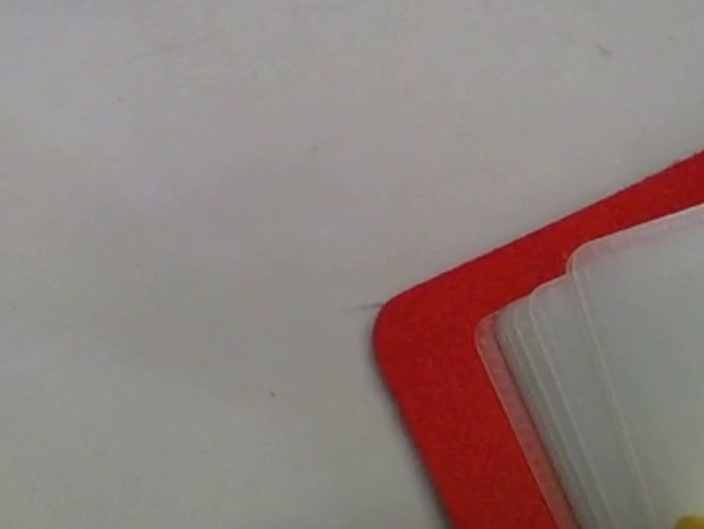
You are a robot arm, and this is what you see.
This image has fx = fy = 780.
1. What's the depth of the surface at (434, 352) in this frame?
Roughly 10.1 cm.
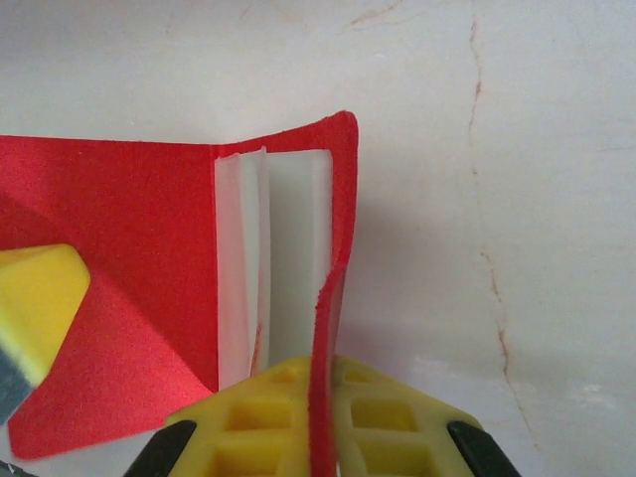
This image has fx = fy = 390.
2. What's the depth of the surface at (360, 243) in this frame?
Roughly 12.9 cm.
